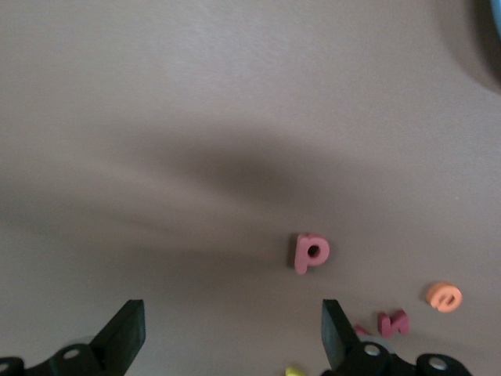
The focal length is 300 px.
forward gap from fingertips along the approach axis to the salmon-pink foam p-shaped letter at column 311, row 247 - 3.3 in
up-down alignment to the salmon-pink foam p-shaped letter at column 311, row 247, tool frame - up: 0.4 in
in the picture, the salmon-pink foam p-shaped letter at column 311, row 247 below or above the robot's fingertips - above
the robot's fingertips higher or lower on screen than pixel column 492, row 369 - higher
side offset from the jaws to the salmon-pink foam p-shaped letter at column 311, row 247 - right: 2.3 in
